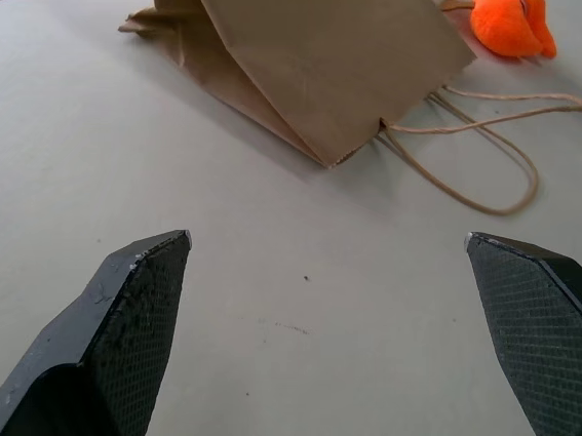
Q: How far does the camera sit from the point at x=384, y=164?
A: About 23.6 centimeters from the camera.
Q: From the point at x=534, y=218, how far is the point at x=570, y=310?
A: Estimated: 21.0 centimeters.
Q: How distant is the point at x=469, y=126 from the point at x=384, y=164?
A: The distance is about 9.0 centimeters.
